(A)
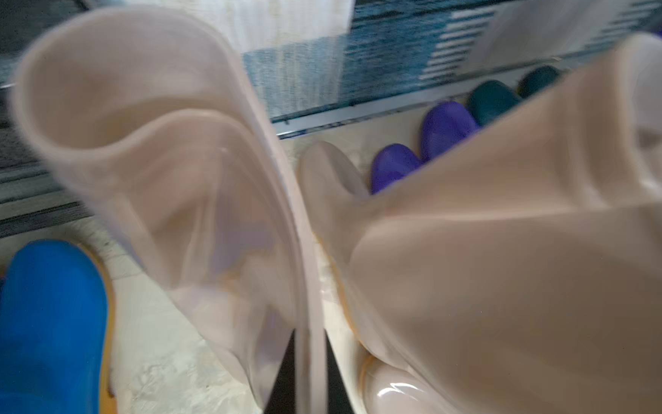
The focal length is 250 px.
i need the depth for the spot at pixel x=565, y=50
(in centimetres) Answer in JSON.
{"answer_cm": 49.3}
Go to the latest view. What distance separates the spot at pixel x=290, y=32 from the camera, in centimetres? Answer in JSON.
{"answer_cm": 26.6}
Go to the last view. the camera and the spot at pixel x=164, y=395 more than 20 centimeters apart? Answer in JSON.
{"answer": true}
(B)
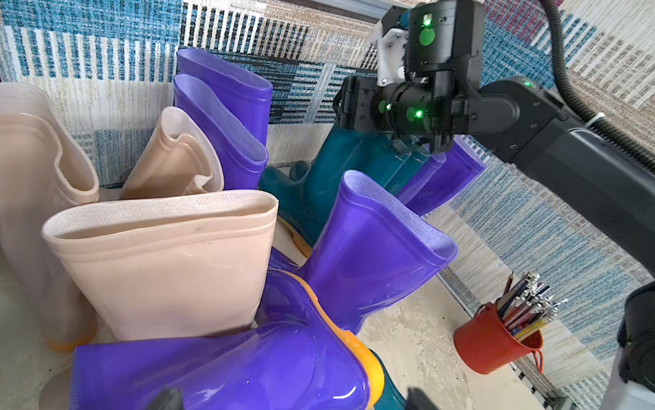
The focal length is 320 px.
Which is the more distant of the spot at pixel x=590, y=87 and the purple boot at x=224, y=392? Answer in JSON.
{"answer": "spot at pixel x=590, y=87"}
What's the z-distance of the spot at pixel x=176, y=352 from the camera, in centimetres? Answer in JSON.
{"answer_cm": 27.2}
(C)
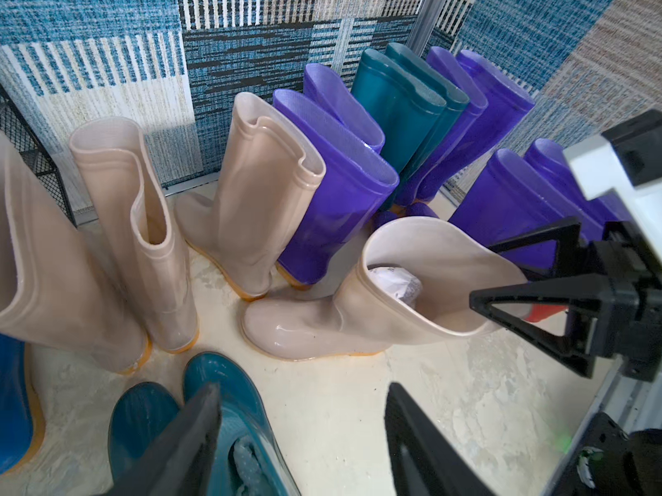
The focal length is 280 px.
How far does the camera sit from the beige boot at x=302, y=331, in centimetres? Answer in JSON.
{"answer_cm": 40.5}
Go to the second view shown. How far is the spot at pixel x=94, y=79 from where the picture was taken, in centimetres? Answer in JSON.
{"answer_cm": 45.2}
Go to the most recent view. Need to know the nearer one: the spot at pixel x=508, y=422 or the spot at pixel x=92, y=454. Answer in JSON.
{"answer": "spot at pixel x=92, y=454"}
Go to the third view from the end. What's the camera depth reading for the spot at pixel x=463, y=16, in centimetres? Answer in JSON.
{"answer_cm": 33.7}
